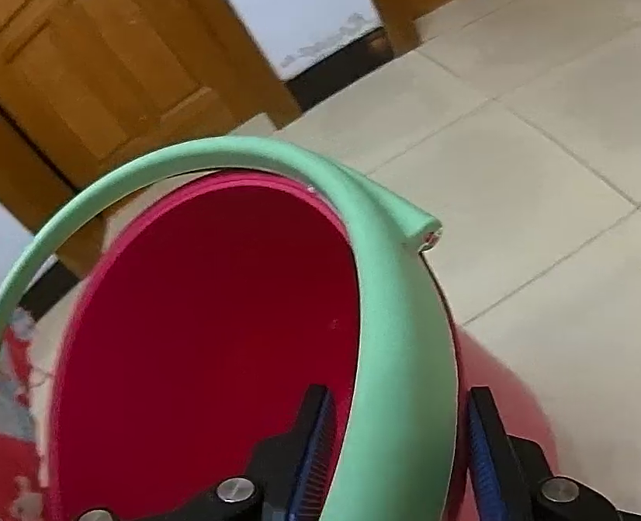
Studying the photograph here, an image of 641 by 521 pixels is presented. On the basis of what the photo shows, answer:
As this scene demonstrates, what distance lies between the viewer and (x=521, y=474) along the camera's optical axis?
75 mm

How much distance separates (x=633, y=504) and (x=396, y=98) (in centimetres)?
112.9

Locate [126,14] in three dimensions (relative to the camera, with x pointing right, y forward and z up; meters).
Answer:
(-0.662, 1.334, 0.791)

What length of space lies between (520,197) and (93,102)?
1.432 meters

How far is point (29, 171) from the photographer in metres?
1.478

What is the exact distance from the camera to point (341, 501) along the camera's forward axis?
77 mm

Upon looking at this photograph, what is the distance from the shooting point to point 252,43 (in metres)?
1.293

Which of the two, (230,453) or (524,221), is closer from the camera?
(230,453)

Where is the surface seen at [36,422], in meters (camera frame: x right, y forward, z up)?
(-0.272, 0.374, -0.144)

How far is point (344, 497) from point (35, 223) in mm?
1710

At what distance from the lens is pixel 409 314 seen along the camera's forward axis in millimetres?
105

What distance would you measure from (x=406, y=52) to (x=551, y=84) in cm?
55.8

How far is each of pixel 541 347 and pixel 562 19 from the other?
3.463 feet

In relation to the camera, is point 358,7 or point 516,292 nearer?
point 516,292

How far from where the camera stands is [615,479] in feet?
1.550

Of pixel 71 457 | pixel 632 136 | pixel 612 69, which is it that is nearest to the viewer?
pixel 71 457

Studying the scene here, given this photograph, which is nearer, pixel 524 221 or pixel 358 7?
pixel 524 221

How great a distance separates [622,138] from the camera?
2.602ft

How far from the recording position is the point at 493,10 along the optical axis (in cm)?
136.1

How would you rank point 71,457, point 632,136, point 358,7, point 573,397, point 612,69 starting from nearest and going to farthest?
point 71,457
point 573,397
point 632,136
point 612,69
point 358,7

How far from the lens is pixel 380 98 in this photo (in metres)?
1.305

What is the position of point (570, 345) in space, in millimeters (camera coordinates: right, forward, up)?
(358, 619, -124)

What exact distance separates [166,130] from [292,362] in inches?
61.48
